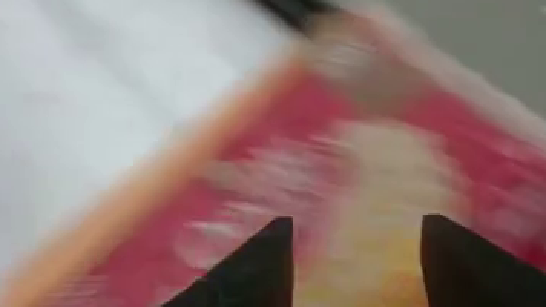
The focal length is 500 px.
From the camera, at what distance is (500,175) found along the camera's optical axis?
0.16 metres

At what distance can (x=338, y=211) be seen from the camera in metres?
0.17

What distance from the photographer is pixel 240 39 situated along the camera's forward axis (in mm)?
290

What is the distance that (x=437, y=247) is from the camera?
91 mm

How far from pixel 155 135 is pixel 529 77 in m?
1.10

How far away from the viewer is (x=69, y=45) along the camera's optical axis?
1.029 ft

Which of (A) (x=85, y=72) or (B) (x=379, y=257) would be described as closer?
(B) (x=379, y=257)

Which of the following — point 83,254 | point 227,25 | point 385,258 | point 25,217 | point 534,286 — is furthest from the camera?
point 227,25

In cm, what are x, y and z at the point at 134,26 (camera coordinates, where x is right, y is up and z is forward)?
(-8.5, 7.8, 31.1)

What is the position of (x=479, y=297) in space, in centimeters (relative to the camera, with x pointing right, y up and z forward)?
(3.2, -2.2, 7.5)

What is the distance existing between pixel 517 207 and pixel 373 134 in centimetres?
5.4

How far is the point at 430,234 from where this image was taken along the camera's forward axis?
0.10 meters

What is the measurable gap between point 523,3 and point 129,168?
49.96 inches

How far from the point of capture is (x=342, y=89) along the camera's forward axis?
0.19 metres

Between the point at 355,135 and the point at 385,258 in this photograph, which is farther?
the point at 355,135

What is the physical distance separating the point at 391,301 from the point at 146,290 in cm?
8.1

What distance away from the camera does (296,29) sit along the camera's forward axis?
0.901 ft

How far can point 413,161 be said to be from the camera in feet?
0.56

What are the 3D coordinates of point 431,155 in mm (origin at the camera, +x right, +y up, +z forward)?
(55, -1, 168)

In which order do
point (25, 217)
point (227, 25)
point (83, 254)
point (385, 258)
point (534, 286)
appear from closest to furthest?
point (534, 286) < point (385, 258) < point (83, 254) < point (25, 217) < point (227, 25)

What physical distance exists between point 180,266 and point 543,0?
134.9 cm

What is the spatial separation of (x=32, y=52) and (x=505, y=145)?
0.28 m

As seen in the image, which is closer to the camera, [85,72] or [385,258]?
[385,258]
